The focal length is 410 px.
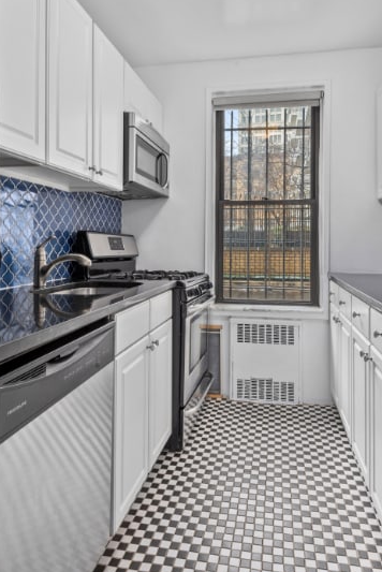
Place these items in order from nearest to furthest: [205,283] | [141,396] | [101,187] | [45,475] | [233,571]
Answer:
[45,475]
[233,571]
[141,396]
[101,187]
[205,283]

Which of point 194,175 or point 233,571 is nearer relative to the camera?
point 233,571

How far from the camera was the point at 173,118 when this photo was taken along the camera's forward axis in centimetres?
309

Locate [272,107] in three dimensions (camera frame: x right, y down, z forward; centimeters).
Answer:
(61, -134, 293)

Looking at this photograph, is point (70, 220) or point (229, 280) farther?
point (229, 280)

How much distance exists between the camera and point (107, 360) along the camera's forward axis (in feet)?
4.79

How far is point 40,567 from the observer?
1.10 m

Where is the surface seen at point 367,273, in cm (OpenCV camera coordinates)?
(125, -10, 285)

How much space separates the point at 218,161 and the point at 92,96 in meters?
1.39

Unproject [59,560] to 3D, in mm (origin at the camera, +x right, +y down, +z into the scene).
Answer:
(-346, 722, 1199)

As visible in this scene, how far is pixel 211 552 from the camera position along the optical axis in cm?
162

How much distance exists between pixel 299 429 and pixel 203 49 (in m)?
2.64

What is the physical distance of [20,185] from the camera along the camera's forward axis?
193 cm

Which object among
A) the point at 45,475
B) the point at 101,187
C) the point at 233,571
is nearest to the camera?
the point at 45,475

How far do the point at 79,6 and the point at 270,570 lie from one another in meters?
2.35

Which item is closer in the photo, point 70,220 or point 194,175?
point 70,220

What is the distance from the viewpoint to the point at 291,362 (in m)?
3.03

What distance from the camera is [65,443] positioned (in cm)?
119

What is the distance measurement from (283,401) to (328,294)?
840 millimetres

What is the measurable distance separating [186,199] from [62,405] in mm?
2226

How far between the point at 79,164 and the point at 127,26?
1329 mm

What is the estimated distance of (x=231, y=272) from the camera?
319cm

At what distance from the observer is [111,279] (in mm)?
2487
